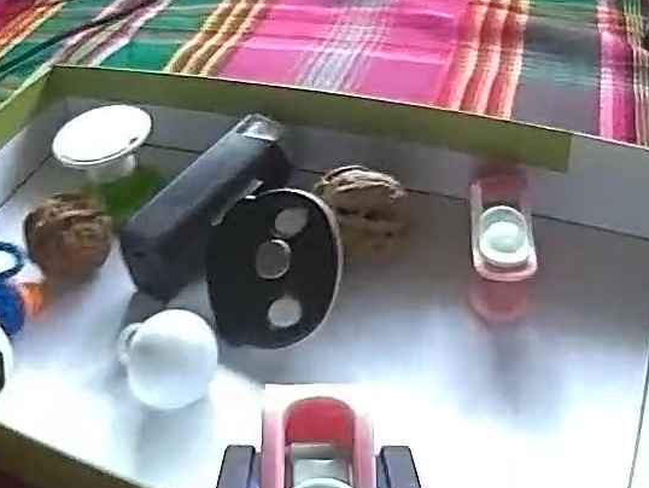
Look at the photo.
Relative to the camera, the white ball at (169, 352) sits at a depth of 18.6 centimeters.
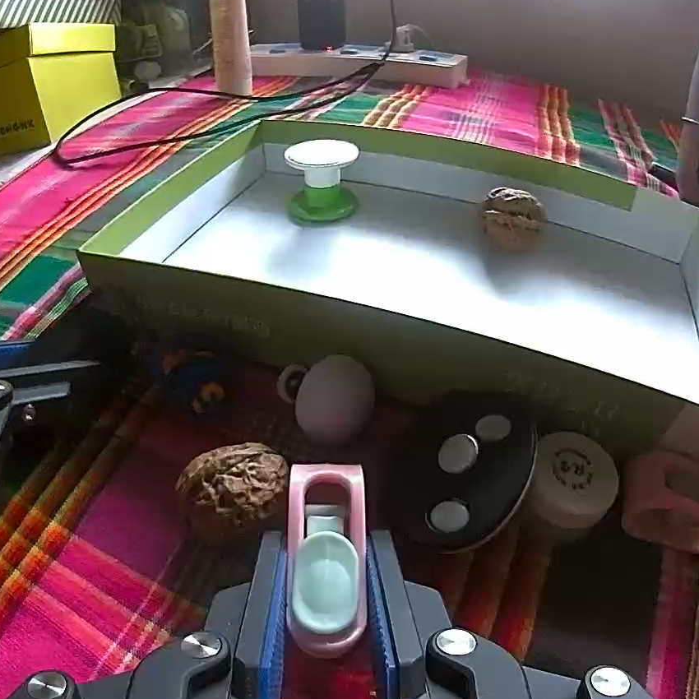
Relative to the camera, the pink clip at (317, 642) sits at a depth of 10.0 centimeters.
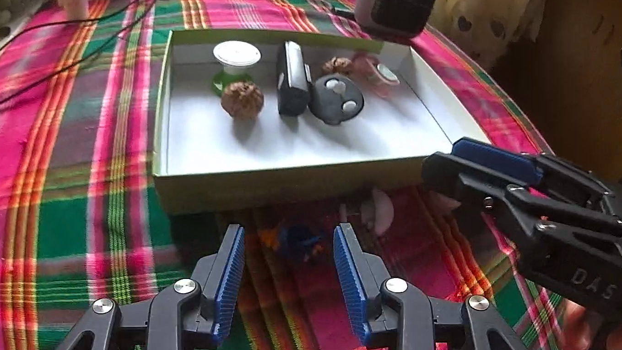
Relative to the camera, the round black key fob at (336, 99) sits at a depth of 20.4 centimeters.
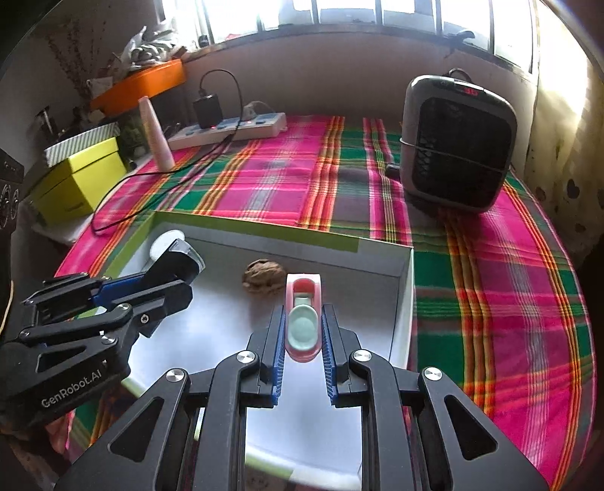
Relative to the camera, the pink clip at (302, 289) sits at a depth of 11.9 centimeters.
